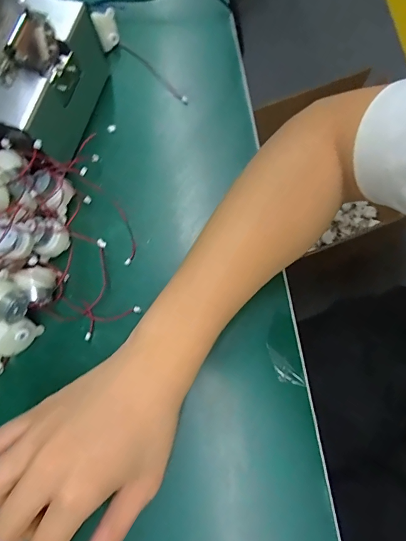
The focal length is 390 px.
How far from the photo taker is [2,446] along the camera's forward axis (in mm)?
237

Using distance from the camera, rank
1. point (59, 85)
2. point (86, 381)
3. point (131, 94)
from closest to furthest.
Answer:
point (86, 381) → point (59, 85) → point (131, 94)

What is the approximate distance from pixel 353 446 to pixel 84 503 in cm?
31.0

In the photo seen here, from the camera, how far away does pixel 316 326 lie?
16.59 inches

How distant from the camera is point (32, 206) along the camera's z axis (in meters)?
0.33

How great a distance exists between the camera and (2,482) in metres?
0.23

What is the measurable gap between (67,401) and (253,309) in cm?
15.9

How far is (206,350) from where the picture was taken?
0.29 m

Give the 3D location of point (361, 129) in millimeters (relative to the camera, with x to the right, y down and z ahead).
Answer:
(117, -104, 281)

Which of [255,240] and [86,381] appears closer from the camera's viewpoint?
[86,381]

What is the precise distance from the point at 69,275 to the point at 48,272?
2.3 cm

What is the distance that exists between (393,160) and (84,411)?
0.863 feet

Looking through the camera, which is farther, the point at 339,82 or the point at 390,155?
the point at 339,82

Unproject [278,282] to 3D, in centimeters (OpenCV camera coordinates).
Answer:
(6.5, 1.0, 32.8)

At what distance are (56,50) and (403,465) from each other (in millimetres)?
504

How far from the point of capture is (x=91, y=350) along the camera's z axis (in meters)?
0.33

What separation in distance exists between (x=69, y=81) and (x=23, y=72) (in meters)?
0.04

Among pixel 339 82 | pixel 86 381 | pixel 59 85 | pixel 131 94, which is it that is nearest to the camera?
pixel 86 381

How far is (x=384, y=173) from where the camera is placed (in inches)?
10.74

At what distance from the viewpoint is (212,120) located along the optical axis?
16.59 inches

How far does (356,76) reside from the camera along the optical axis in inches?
30.75

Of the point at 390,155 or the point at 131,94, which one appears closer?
the point at 390,155

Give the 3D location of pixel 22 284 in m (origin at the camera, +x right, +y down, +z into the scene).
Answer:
(-0.144, 0.011, 0.311)
